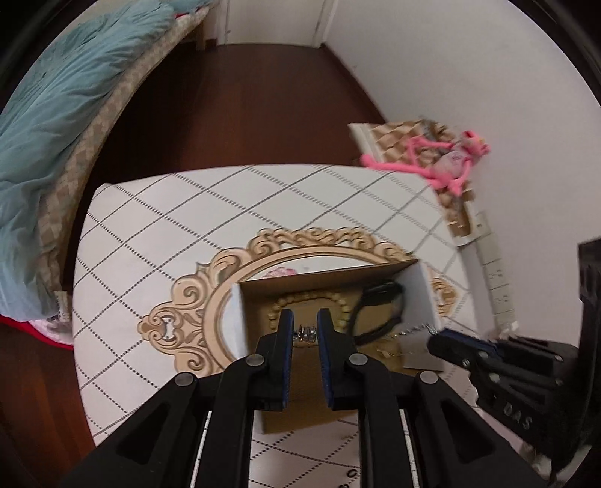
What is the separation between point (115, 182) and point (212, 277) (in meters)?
0.89

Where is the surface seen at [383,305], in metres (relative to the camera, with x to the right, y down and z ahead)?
(0.097, 0.060, 0.259)

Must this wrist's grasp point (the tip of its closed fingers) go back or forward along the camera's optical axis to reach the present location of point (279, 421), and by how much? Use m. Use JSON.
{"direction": "forward", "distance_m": 0.020}

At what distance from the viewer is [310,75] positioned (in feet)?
4.05

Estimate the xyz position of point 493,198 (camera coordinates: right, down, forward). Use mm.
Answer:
(624, -187, 545)

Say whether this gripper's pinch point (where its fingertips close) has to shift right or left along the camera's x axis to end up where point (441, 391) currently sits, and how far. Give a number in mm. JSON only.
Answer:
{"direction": "right", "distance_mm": 43}

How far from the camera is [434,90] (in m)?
0.65

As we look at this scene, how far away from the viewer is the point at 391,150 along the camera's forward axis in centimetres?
69.8

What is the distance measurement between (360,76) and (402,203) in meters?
1.39

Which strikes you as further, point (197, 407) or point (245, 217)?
point (245, 217)

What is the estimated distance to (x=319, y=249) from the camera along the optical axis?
27.1 centimetres

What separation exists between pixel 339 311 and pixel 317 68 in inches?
71.24

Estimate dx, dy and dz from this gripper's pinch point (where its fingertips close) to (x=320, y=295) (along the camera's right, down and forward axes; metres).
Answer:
(0.020, 0.009, 0.112)

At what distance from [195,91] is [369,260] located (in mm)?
1372

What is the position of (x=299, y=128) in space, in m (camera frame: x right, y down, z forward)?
(-0.012, -0.606, 0.988)

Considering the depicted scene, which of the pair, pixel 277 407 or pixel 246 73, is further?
pixel 246 73

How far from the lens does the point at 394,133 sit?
71.1 cm

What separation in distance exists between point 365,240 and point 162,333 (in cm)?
26.3

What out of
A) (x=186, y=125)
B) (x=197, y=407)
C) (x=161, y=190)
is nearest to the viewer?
(x=197, y=407)

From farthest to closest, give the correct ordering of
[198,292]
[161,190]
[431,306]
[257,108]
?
[257,108] > [161,190] > [198,292] > [431,306]

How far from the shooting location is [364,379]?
0.216 feet

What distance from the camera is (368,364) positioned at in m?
0.07

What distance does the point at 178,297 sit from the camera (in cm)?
21.8

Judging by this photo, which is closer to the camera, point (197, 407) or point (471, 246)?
point (197, 407)

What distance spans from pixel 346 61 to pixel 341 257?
1.75 m

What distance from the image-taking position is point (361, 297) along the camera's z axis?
24.0 centimetres

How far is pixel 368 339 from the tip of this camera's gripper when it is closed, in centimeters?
12.0
